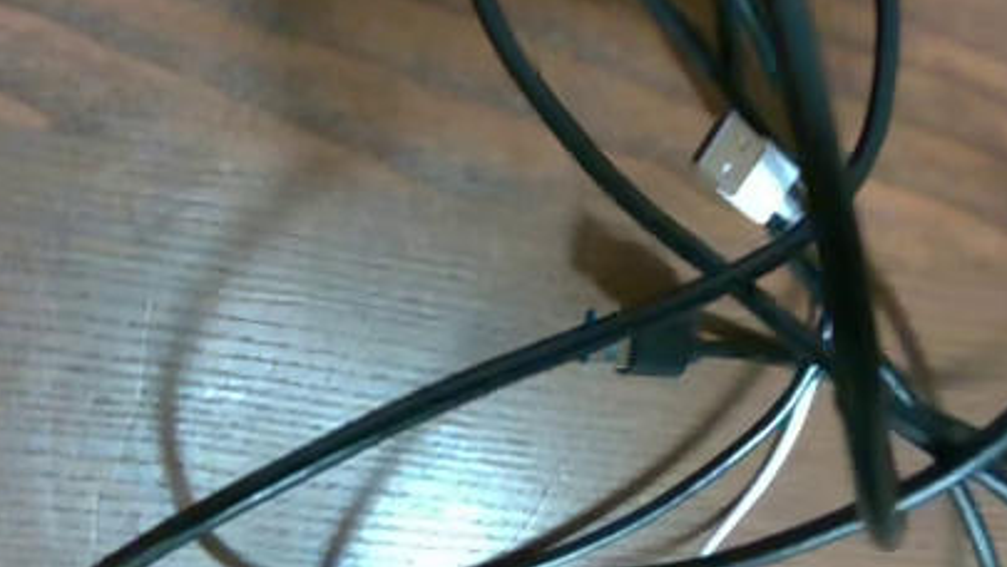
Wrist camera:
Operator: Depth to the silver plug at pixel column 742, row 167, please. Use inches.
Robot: About 7.4 inches.
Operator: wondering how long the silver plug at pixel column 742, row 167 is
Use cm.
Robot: Roughly 2.9 centimeters at its longest.
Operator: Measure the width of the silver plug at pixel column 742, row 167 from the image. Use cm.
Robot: Something like 1.6 centimeters.
